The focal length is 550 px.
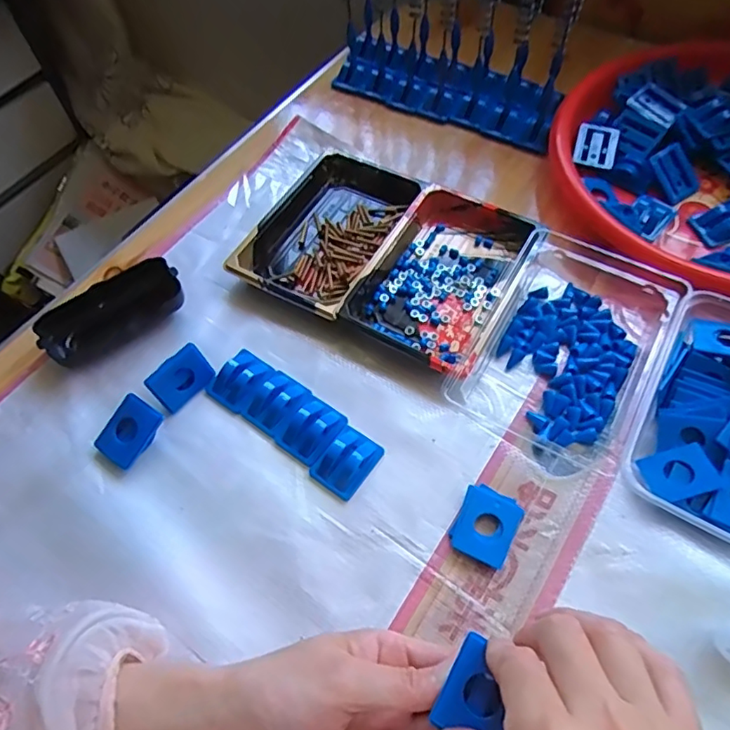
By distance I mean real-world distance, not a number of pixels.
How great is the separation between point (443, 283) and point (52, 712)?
1.190 feet

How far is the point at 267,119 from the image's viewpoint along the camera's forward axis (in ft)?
1.893

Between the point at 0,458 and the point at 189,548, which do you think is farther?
the point at 0,458

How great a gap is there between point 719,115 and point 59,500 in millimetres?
610

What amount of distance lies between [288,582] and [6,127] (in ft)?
3.610

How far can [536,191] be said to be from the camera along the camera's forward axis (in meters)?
0.511

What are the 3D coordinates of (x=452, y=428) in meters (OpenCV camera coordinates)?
(0.061, 0.045, 0.388)

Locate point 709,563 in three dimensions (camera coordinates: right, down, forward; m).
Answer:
(0.208, 0.120, 0.335)

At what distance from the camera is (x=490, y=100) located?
21.68 inches

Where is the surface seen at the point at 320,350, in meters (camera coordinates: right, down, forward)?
(-0.034, -0.011, 0.426)

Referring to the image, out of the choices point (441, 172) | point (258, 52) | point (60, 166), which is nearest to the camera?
point (441, 172)

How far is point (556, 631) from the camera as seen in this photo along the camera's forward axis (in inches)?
8.91

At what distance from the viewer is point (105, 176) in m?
1.126

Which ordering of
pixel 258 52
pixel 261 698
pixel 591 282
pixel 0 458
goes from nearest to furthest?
pixel 261 698 < pixel 0 458 < pixel 591 282 < pixel 258 52

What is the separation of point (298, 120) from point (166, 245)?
186 millimetres

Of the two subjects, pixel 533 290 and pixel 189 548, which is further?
pixel 533 290

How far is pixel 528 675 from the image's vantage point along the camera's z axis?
208mm

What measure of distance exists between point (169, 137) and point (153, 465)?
90.3cm

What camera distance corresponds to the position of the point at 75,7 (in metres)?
0.997

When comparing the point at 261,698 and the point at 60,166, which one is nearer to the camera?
the point at 261,698

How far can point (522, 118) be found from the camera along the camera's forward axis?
1.777ft

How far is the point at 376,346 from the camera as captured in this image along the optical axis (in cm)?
41.5

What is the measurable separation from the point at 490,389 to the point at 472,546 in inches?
4.52
